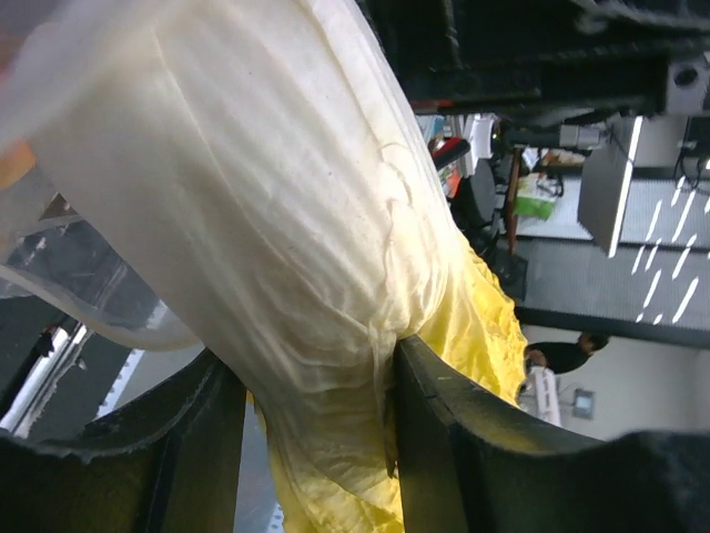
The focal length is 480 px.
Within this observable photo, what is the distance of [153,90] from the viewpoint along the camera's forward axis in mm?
86

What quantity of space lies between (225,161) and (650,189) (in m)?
4.92

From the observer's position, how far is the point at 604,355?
13.342 feet

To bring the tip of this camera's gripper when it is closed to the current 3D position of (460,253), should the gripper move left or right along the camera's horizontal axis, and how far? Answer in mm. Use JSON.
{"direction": "right", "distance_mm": 41}

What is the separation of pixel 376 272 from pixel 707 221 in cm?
488.9

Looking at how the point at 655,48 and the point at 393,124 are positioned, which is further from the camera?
the point at 655,48

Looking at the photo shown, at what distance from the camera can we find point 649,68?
15.3 centimetres

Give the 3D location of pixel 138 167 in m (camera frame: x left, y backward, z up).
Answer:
(0.041, -0.087, 0.019)

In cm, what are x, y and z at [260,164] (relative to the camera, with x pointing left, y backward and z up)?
(1.9, -9.3, 2.0)

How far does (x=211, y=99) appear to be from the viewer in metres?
0.09

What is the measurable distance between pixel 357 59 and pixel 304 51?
0.55 inches

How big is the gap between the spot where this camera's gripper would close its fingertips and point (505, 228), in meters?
3.57

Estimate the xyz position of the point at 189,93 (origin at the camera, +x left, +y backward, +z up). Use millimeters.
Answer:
(31, -88, 32)

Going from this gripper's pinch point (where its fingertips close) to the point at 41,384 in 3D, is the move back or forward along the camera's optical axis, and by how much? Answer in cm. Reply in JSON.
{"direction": "forward", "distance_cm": 15.4}

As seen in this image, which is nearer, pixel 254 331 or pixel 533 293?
pixel 254 331

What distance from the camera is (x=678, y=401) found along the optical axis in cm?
392.3

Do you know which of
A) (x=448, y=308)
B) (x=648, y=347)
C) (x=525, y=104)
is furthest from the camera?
(x=648, y=347)

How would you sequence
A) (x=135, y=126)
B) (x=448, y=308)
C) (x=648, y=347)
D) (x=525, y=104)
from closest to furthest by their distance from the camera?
(x=135, y=126)
(x=448, y=308)
(x=525, y=104)
(x=648, y=347)

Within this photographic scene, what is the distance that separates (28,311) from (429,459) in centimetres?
33.6

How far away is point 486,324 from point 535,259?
14.277 feet

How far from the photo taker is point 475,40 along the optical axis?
0.15 meters

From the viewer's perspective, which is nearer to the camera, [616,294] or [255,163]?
[255,163]

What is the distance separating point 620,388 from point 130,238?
4598 mm

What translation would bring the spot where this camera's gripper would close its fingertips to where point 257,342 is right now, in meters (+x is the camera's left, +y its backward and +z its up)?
(0.011, 0.042, 0.002)

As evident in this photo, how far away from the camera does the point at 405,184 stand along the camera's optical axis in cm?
11.3

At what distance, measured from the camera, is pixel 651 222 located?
13.734ft

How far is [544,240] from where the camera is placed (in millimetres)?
4248
